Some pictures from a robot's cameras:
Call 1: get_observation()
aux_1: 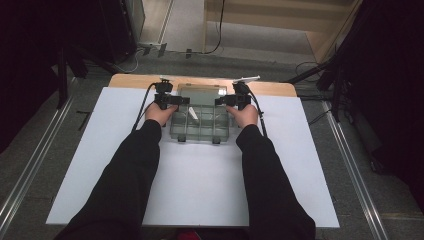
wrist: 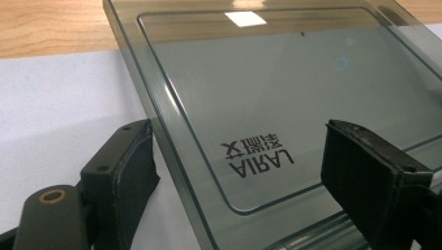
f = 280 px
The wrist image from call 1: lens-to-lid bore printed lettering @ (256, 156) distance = 10.8 centimeters
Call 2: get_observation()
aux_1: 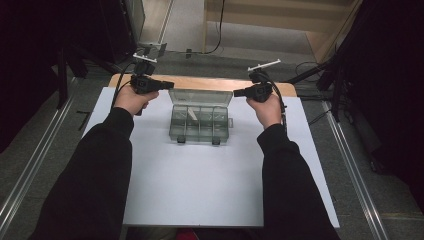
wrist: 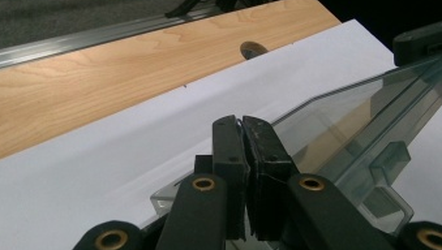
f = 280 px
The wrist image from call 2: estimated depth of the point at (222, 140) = 9.5 centimeters
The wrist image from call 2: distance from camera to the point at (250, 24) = 44.6 centimeters
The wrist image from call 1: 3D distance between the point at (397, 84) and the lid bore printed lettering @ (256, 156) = 12.9 centimeters
